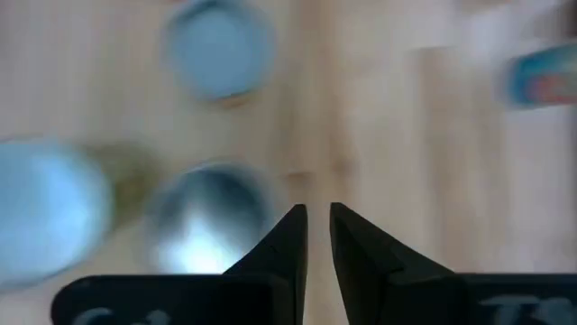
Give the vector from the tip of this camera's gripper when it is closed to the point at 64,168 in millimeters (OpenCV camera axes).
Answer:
(-112, -18, 21)

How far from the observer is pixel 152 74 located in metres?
0.227

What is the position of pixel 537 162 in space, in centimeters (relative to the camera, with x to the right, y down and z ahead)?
(31.5, -0.4, 36.9)

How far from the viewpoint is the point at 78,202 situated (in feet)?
0.435

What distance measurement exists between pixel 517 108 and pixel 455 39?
0.392 ft

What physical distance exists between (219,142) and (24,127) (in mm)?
138

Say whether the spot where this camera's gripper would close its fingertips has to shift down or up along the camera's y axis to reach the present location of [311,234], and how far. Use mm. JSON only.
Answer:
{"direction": "down", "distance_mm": 53}

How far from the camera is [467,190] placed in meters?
0.348

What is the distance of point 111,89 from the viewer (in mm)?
221

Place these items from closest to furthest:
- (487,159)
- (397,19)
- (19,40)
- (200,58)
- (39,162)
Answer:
(39,162)
(200,58)
(19,40)
(397,19)
(487,159)

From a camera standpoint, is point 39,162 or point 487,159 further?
point 487,159

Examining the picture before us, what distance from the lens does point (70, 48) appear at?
21.4 cm

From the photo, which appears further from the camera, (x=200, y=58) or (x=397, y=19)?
(x=397, y=19)

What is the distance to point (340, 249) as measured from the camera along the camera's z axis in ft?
0.298

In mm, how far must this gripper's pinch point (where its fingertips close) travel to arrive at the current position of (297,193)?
193

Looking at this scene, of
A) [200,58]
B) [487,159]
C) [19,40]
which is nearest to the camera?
[200,58]

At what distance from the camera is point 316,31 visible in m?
0.300

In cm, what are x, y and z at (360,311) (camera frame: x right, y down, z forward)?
(1.8, 3.7, 7.5)

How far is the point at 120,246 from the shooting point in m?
0.226

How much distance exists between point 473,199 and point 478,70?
154 mm

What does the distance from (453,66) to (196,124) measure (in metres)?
0.295

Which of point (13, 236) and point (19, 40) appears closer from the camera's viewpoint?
point (13, 236)

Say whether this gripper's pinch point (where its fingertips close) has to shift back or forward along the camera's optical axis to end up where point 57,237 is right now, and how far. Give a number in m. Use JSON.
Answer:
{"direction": "forward", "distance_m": 0.023}

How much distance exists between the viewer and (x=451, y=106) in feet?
1.111

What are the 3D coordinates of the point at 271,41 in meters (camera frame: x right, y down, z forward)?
(-0.017, -0.105, 0.247)

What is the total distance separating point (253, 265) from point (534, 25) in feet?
1.546

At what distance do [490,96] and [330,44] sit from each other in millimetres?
210
